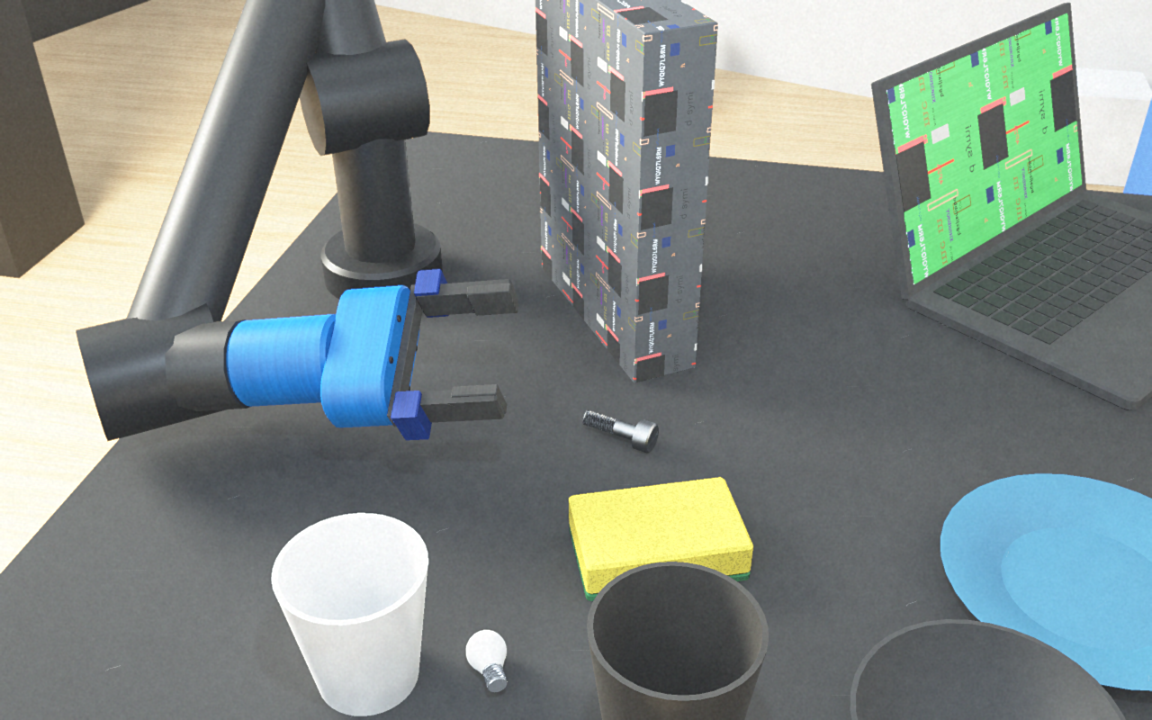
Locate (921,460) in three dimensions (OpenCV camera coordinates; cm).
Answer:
(25.2, 7.3, 82.4)

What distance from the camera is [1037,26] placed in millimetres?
1059

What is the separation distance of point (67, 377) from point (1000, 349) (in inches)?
73.30

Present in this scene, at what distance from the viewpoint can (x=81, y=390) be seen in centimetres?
218.2

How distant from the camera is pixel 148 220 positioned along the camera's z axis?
275.2 centimetres

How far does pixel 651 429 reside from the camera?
82.0cm

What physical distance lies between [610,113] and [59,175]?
2185 mm

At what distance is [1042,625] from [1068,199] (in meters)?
0.588

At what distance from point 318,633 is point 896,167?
0.623 m

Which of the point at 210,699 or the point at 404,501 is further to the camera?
the point at 404,501

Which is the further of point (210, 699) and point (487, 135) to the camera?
point (487, 135)

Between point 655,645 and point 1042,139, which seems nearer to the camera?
point 655,645

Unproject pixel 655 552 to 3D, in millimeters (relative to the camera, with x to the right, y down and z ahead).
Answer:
(50, 120, 706)

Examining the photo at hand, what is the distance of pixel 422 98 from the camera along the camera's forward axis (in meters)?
0.920

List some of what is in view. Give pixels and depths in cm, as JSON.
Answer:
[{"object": "sponge", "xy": [658, 530], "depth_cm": 72.2}, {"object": "bolt", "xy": [634, 433], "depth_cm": 82.2}]

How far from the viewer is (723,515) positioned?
0.733 m

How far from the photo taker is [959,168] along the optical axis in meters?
1.009

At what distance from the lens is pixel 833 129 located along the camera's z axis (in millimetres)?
3181
